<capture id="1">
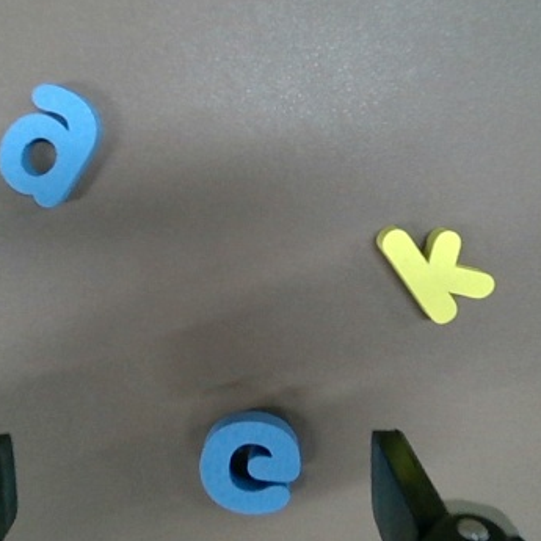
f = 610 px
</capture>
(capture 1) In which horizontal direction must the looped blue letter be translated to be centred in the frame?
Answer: right
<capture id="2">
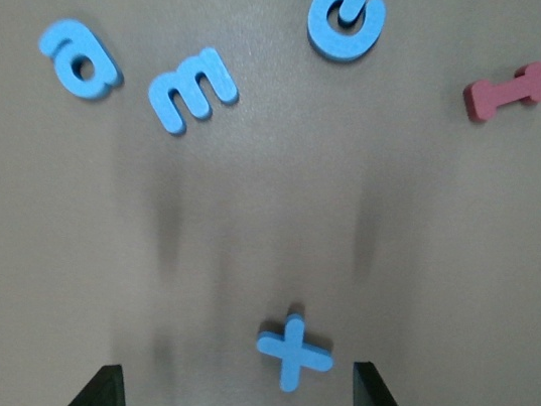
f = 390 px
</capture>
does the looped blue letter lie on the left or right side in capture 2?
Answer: left
